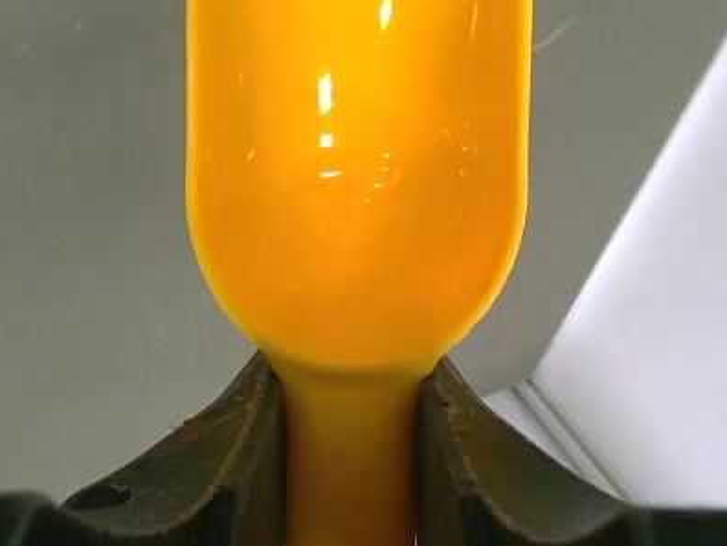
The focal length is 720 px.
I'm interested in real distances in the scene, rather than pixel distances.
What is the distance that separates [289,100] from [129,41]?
236 millimetres

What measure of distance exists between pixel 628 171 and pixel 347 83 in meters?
0.566

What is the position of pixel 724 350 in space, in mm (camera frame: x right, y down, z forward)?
(328, 70, 648)

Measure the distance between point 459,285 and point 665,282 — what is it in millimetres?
629

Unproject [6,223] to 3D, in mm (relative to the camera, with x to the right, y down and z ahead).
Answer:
(-170, -24, 343)

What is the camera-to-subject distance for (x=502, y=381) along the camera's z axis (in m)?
0.796

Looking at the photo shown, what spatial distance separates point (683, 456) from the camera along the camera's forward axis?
71.2 centimetres

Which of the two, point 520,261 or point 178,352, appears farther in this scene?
point 520,261

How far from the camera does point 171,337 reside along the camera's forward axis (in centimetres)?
46.1

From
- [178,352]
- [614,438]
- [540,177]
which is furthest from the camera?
[614,438]

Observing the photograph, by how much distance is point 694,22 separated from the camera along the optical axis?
0.514m

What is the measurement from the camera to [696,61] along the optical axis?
1.801ft

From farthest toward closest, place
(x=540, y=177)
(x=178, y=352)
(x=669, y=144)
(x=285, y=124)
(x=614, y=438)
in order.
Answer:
(x=614, y=438), (x=669, y=144), (x=540, y=177), (x=178, y=352), (x=285, y=124)

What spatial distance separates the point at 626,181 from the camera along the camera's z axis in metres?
0.625

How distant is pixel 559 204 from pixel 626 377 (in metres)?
0.252

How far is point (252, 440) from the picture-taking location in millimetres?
93

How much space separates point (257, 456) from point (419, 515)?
0.121ft

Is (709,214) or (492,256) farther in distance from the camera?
(709,214)

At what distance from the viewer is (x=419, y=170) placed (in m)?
0.109

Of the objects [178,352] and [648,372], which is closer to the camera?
[178,352]

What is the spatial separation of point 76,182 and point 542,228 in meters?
0.388

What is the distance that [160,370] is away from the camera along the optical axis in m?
0.478

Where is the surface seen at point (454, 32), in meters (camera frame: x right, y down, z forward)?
(0.014, -0.036, 0.106)
